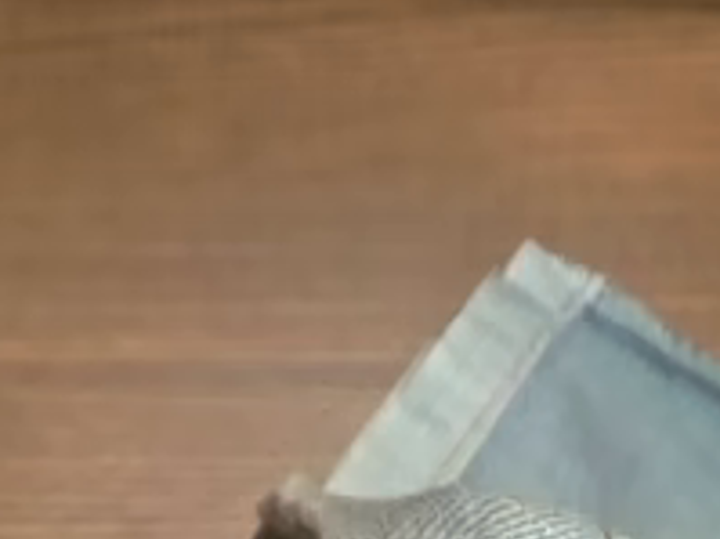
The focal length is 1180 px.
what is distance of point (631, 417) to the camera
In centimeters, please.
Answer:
42.8
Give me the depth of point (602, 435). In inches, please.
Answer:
16.7
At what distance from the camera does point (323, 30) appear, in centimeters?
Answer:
47.8
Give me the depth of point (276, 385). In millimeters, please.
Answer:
417
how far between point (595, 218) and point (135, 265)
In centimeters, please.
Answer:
17.7
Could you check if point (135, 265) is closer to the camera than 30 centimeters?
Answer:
No
